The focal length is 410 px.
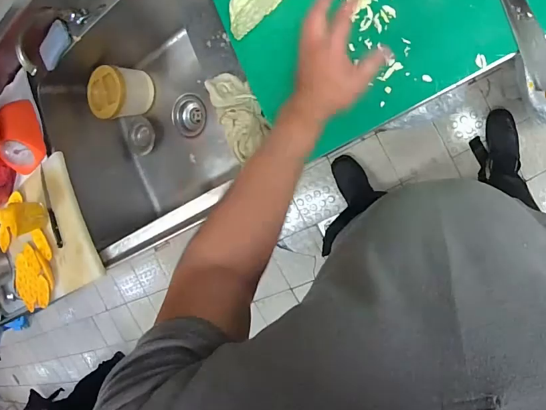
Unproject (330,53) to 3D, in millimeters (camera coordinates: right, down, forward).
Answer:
(69, -190, 489)

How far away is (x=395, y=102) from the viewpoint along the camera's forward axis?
569mm

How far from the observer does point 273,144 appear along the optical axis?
49.3cm

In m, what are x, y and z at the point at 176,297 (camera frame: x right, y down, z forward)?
(-0.101, 0.095, 0.406)

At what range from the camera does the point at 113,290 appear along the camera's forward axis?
2203 millimetres

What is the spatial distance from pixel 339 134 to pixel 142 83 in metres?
0.721

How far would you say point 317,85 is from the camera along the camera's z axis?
1.611ft

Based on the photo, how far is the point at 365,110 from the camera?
581mm

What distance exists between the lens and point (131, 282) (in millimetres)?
2098

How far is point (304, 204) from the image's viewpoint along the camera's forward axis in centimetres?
162.3

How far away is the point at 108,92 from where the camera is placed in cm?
101.3

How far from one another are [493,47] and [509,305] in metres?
0.436

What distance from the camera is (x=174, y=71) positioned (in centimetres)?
113.4

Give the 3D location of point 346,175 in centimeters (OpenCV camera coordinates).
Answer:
(27.2, -11.1, 150.1)
